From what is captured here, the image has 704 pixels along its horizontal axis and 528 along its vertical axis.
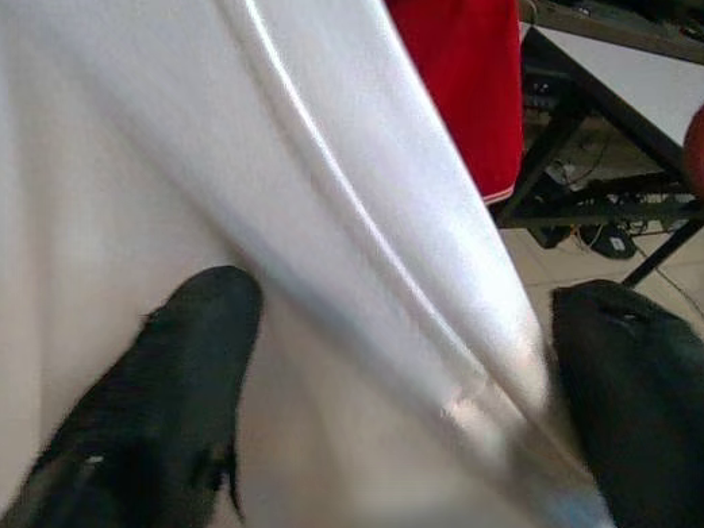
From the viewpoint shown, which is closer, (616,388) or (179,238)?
(616,388)

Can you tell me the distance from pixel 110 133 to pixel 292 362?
55 mm

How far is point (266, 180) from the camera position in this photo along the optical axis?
3.39 inches

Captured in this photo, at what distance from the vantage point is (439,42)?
44.8 centimetres

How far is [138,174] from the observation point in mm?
103

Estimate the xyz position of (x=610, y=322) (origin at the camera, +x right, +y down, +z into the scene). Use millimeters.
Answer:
(37, 8, 78)

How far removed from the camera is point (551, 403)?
0.09 metres

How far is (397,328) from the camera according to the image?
0.09 meters

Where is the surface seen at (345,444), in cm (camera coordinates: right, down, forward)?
(-0.1, 3.6, 10.8)

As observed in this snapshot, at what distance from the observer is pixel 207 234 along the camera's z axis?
101 mm

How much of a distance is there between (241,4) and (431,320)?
0.05 m

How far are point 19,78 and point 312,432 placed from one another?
9.0cm

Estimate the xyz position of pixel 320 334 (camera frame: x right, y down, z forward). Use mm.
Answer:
(-6, 13, 97)

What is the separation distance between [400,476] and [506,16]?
0.42 meters

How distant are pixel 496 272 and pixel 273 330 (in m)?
0.04

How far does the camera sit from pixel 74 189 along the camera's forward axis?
0.12m

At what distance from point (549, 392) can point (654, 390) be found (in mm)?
20

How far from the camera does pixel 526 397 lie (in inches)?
3.37

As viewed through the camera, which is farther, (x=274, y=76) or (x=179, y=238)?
(x=179, y=238)

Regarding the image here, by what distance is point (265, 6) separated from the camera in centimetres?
7.5
